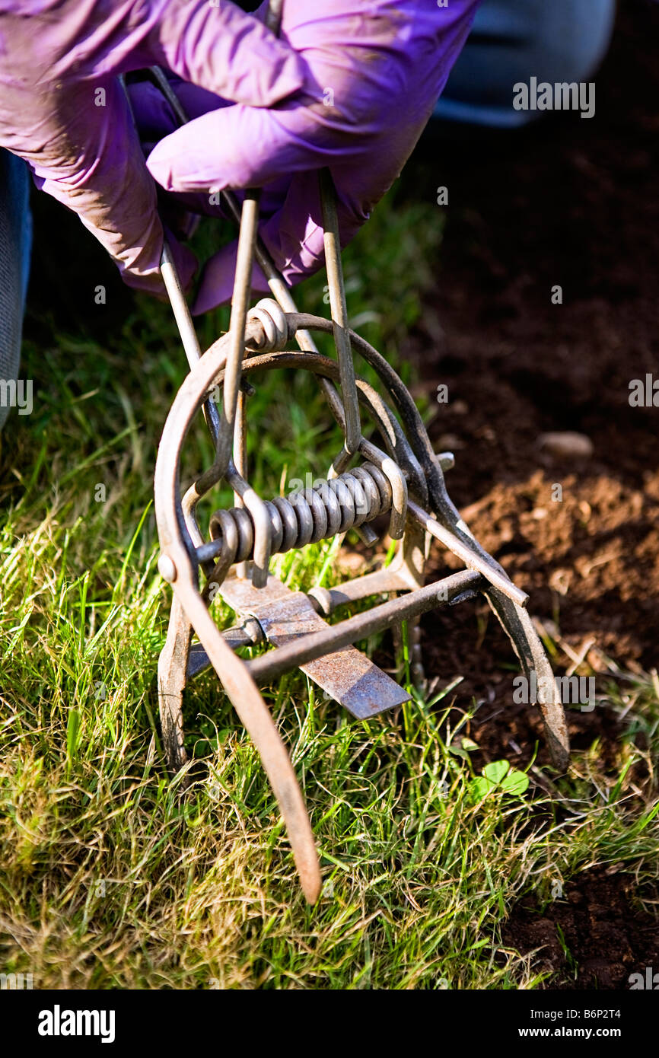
Can I get the width of the trap spring coil?
Answer: Approximately 1.4 cm.
In the actual world, the rusted flat metal strip near [328, 669] is how far from the trap spring coil near [305, 514]?
Answer: Approximately 5.3 cm.
The trap spring coil: how long?
Answer: Approximately 4.8 cm.
